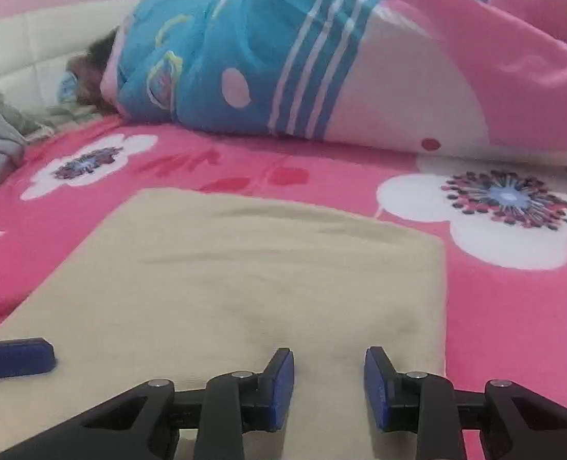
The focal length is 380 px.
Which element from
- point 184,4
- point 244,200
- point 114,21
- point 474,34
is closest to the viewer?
point 244,200

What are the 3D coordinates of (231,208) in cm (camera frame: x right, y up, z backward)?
(-3.4, 1.4, -25.0)

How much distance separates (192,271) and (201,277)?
0.01 m

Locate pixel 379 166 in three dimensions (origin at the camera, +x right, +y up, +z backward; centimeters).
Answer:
(10.8, 7.4, -42.6)

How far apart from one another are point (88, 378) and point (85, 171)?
1.662 feet

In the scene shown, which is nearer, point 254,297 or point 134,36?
point 254,297

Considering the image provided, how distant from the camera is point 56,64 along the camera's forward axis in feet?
3.59

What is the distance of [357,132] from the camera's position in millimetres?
440

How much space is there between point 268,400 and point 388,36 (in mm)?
371

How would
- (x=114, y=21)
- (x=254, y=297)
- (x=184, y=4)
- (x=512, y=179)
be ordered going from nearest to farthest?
1. (x=254, y=297)
2. (x=512, y=179)
3. (x=184, y=4)
4. (x=114, y=21)

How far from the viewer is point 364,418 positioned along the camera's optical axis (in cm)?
11.6

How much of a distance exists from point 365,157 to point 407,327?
332 mm

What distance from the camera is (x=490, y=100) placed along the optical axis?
0.33 metres

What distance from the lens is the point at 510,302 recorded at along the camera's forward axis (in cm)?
20.1

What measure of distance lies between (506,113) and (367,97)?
152 mm

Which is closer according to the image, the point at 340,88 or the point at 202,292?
the point at 202,292

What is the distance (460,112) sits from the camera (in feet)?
1.17

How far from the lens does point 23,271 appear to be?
29.8cm

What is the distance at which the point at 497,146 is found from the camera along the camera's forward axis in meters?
0.36

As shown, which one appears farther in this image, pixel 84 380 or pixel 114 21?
pixel 114 21

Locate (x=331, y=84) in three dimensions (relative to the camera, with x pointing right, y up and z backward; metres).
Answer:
(0.050, 0.166, -0.411)

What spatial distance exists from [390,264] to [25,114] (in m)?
1.04

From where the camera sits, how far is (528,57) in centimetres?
29.1
